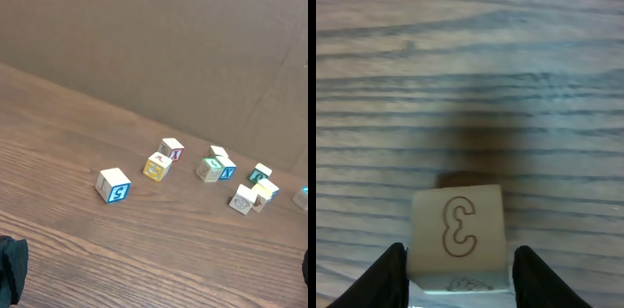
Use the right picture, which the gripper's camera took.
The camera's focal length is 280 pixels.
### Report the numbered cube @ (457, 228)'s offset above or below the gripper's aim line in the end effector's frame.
up 0.7 inches

